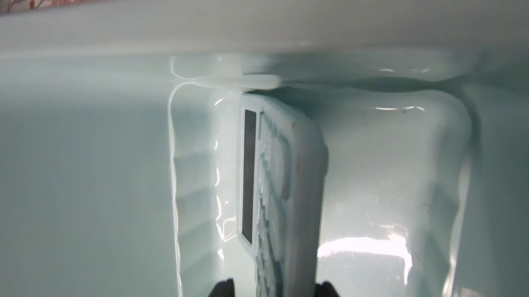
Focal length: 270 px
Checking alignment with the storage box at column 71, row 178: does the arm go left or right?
left

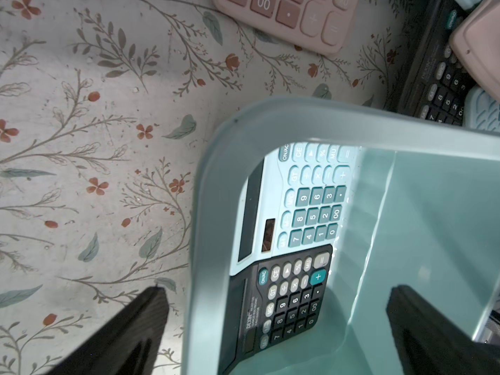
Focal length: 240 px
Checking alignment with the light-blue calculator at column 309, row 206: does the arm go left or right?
right

